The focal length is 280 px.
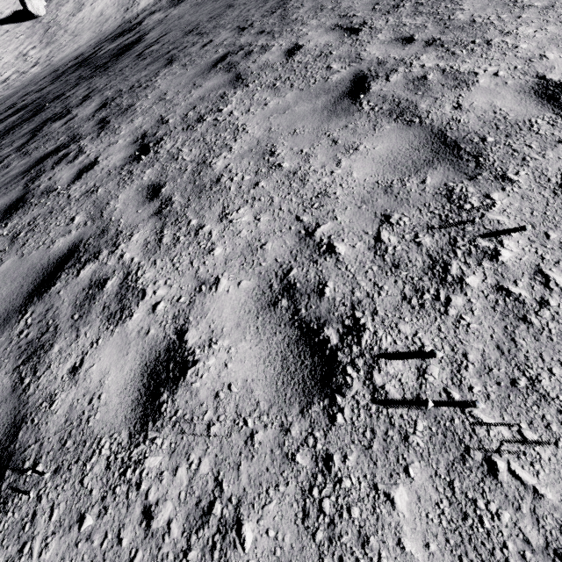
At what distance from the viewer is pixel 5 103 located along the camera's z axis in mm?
16500

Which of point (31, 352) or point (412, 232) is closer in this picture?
point (412, 232)

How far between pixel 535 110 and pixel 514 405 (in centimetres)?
267

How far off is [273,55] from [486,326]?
582 cm

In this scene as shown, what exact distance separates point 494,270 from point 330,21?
20.6ft

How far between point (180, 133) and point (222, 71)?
2321 mm

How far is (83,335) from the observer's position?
2.25 metres

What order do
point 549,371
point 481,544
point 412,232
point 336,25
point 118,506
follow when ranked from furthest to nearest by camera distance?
point 336,25 > point 412,232 > point 118,506 > point 549,371 > point 481,544

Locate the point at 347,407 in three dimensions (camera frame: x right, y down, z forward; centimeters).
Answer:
(36, 68, 153)

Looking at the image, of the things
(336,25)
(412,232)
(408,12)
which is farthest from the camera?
(336,25)

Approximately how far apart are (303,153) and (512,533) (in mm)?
3095

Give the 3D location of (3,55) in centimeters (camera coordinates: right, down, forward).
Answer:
(-2749, -2228, 2780)

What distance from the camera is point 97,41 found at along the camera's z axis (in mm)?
22328

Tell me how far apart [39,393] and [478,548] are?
2704 mm

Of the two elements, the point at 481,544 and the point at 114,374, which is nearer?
the point at 481,544

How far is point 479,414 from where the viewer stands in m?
1.37

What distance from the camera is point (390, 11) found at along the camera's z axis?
193 inches

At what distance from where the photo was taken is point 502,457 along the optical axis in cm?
126

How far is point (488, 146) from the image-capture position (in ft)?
7.85

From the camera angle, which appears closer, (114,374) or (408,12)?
(114,374)

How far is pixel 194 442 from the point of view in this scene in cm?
161

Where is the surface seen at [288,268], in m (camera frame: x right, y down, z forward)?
(0.06, -0.10, 2.16)

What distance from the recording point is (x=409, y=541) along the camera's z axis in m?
1.18
